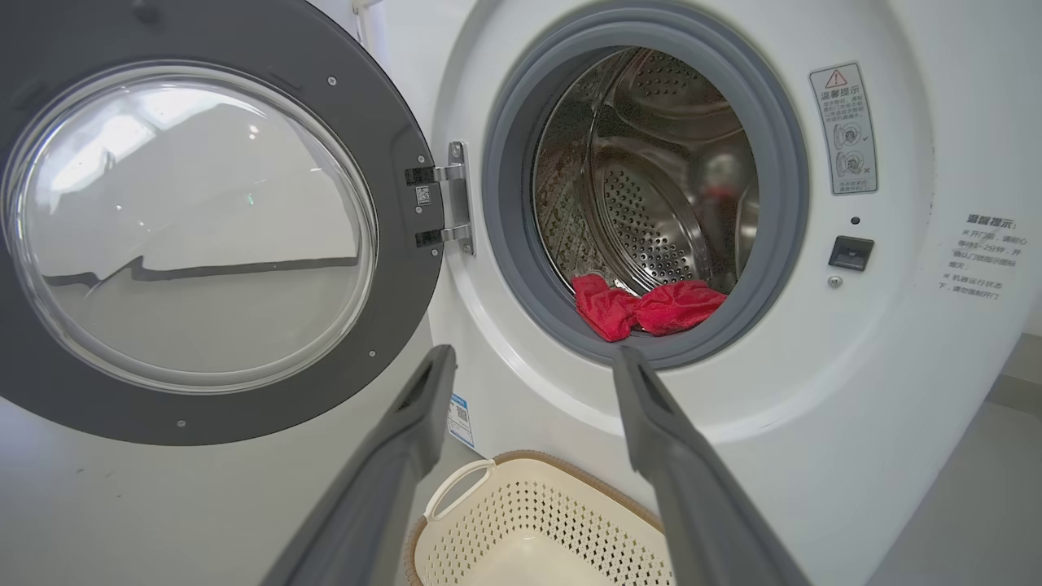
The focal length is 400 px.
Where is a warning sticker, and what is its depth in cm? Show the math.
Pixel: (842, 131)
Edge pixels: (833, 66), (859, 193)
Size in the image = sqrt((859 - 833)^2 + (193 - 66)^2) = 130 px
Physical size ≈ 7.9 cm
Distance = focal length * physical size / size in the image = 400 * 7.9 / 130 = 24.3 cm
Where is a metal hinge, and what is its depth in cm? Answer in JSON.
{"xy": [456, 199], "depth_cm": 49.0}
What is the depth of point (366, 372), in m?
0.479
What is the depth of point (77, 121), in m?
0.282
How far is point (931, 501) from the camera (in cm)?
25.2
